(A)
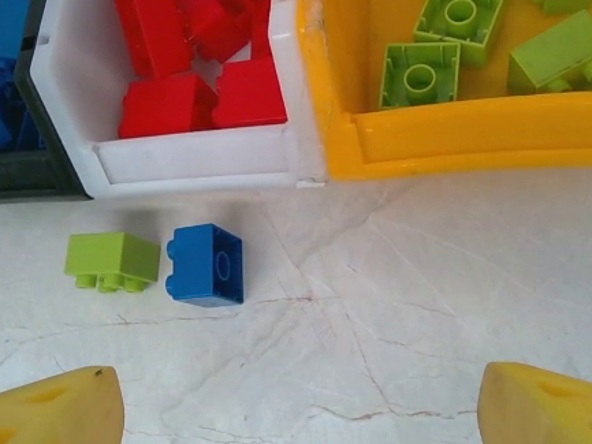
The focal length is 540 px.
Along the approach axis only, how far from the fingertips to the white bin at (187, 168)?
around 14.7 cm
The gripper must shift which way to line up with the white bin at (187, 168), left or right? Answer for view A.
left
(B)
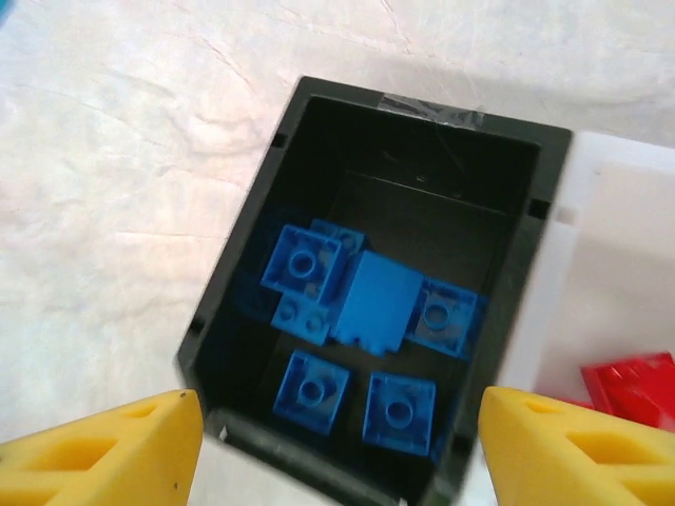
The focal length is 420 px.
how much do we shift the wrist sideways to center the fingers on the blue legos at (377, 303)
right: 1.9 cm
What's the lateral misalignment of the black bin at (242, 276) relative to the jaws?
left: 4.2 cm
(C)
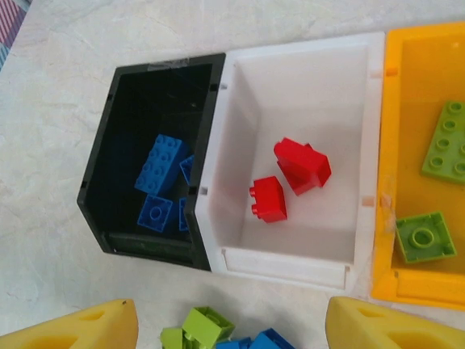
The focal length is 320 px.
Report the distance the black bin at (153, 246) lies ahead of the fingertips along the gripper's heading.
around 16.5 cm
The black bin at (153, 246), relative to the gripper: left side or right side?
left
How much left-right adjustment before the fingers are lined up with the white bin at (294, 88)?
right: 5.8 cm
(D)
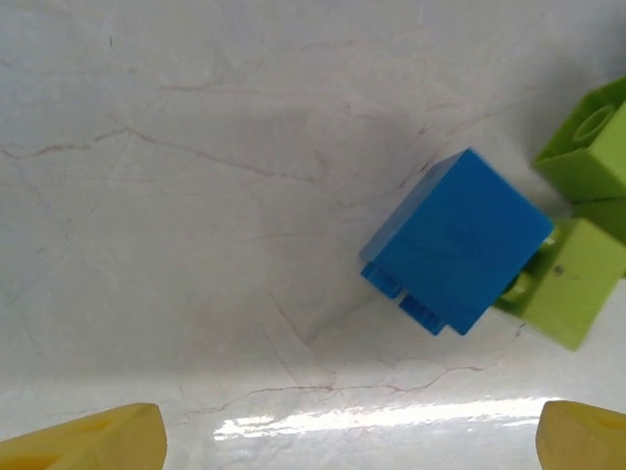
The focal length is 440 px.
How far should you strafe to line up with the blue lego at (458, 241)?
right: 2.8 cm
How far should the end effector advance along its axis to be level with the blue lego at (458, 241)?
around 3.5 cm
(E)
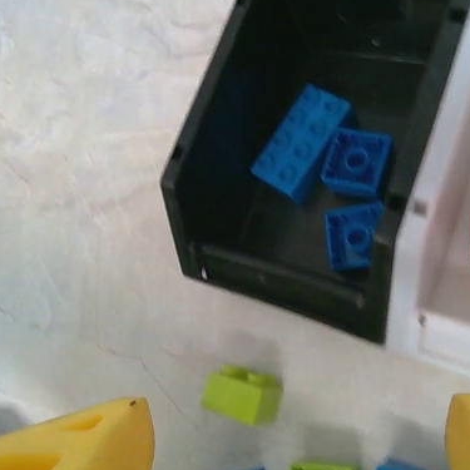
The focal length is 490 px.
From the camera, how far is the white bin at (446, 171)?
around 19.8 cm
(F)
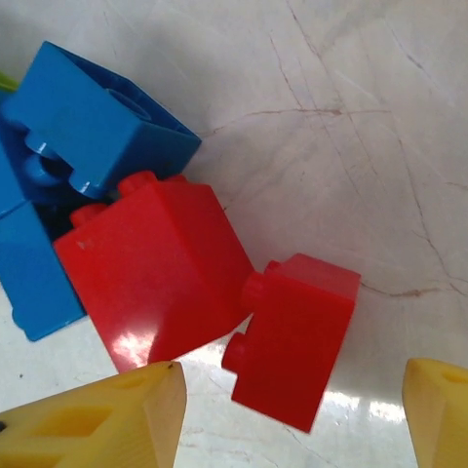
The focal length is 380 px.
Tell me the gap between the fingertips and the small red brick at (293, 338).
around 1.8 cm
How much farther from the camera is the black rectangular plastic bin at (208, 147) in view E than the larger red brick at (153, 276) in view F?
17.1 cm
